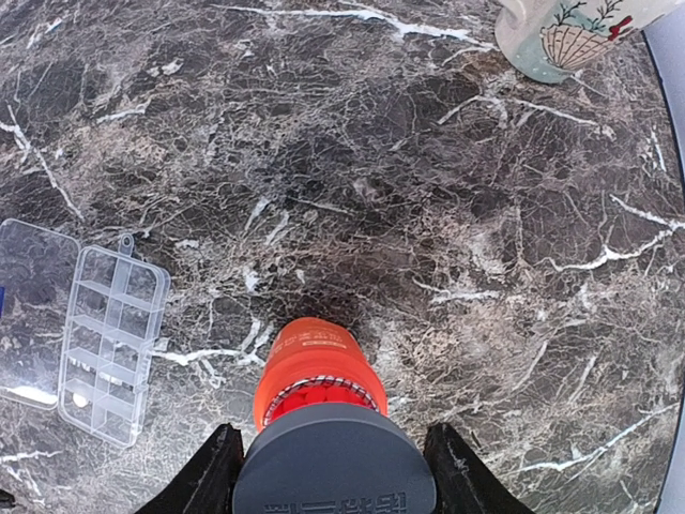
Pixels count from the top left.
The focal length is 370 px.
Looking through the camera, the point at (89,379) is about 21.3 centimetres away.
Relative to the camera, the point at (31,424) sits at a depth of 20.9 centimetres.
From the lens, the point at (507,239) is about 22.7 centimetres away.
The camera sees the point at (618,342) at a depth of 22.8 centimetres.
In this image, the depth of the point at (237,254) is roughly 22.1 centimetres.
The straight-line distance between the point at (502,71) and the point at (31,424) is 46.8 centimetres.
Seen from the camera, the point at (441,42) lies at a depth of 23.1 centimetres.
